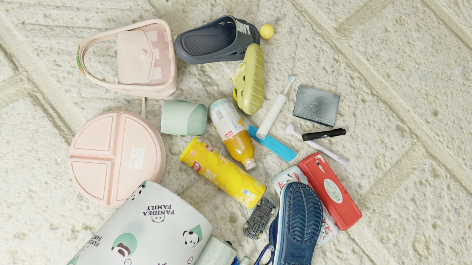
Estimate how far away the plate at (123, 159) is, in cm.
78.5
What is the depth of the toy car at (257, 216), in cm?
81.8
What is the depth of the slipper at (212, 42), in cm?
87.4
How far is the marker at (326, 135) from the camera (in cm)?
89.5
